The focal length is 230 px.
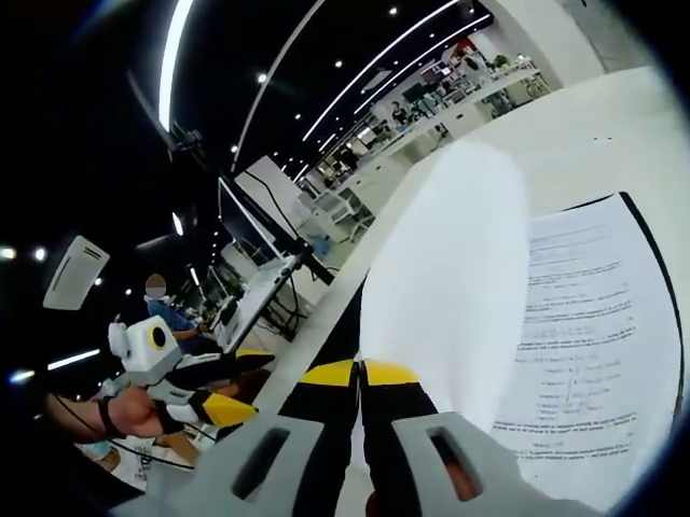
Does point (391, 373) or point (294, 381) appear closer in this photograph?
point (391, 373)

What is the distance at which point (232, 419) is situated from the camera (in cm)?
14.2

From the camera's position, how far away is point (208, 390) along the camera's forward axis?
0.211 meters

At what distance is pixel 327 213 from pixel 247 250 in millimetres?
2861

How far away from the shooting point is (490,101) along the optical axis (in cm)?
271.6

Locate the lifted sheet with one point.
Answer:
[453, 280]

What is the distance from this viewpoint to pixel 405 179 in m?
0.888

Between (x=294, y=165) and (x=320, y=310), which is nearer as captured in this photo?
(x=320, y=310)

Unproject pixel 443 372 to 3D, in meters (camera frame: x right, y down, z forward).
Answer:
(0.077, 0.093, 0.171)

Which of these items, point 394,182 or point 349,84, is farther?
point 349,84

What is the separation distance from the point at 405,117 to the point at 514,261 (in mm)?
5549

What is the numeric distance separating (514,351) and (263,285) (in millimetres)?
523

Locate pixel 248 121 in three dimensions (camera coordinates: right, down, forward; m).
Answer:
(-1.674, -2.276, 2.819)

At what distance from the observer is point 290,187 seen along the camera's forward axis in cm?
447.0

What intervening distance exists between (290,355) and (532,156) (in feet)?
2.151

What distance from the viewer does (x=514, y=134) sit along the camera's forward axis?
429 mm

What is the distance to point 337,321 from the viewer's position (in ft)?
1.375

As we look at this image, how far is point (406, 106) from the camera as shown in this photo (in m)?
4.332
